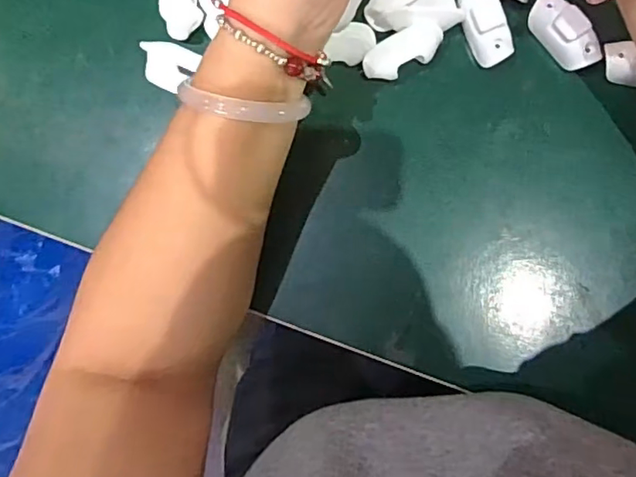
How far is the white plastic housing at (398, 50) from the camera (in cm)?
34.5
